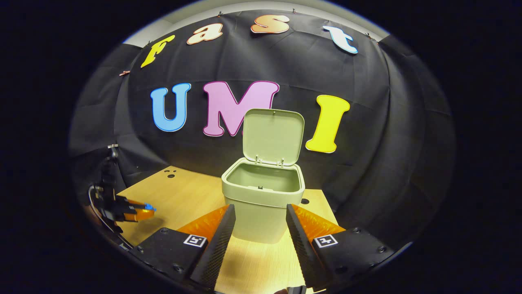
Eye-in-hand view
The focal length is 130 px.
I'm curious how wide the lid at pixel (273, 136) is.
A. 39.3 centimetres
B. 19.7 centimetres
B

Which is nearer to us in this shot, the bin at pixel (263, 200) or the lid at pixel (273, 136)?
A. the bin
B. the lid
A

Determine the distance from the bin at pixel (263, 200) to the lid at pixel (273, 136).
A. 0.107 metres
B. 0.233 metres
B

